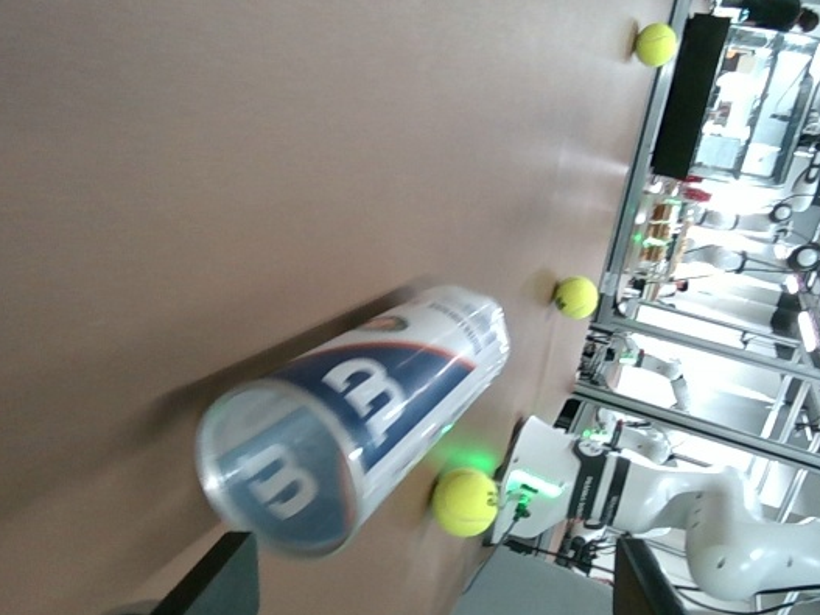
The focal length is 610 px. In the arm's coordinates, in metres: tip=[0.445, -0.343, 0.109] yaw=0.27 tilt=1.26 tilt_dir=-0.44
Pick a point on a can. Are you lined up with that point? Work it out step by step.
Can: at (308, 444)
Where the gripper would land if lowered vertically: (112, 439)
Offset right in the image ≈ 0.037 m
Offset up in the image ≈ -0.026 m
Image right, in the arm's axes = (cos(yaw), sin(yaw)) = (cos(0.27), sin(0.27)) = (0.964, 0.267)
Image up, in the arm's axes = (-sin(yaw), cos(yaw)) = (-0.267, 0.964)
Move = offset right · image right + offset up · image up = 0.037 · (0.964, 0.267) + (-0.026) · (-0.267, 0.964) = (0.043, -0.015) m
Goal = tip + move = (0.445, -0.343) + (0.043, -0.015) = (0.488, -0.358) m
Length of the move = √(0.043² + (-0.015)²) = 0.046 m
Lined up (within 0.02 m)? 0.046 ≥ 0.02, so no
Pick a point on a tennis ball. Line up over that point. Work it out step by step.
Tennis ball: at (464, 499)
Where the gripper would land if lowered vertically: (112, 439)
Offset right in the image ≈ 0.220 m
Offset up in the image ≈ -0.349 m
Image right, in the arm's axes = (cos(yaw), sin(yaw)) = (cos(0.27), sin(0.27)) = (0.964, 0.267)
Image up, in the arm's axes = (-sin(yaw), cos(yaw)) = (-0.267, 0.964)
Move = offset right · image right + offset up · image up = 0.220 · (0.964, 0.267) + (-0.349) · (-0.267, 0.964) = (0.305, -0.278) m
Goal = tip + move = (0.445, -0.343) + (0.305, -0.278) = (0.750, -0.621) m
Length of the move = √(0.305² + (-0.278)²) = 0.413 m
Lined up already (within 0.02 m)? 0.413 ≥ 0.02, so no
